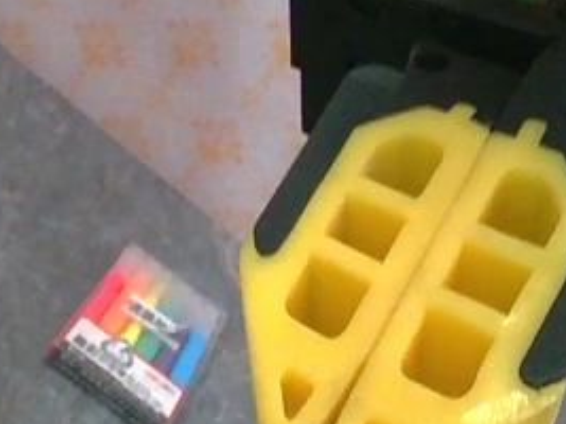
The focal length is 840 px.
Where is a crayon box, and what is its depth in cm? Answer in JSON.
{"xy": [138, 342], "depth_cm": 57.7}
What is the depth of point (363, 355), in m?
0.11
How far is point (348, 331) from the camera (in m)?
0.12
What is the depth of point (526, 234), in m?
0.12
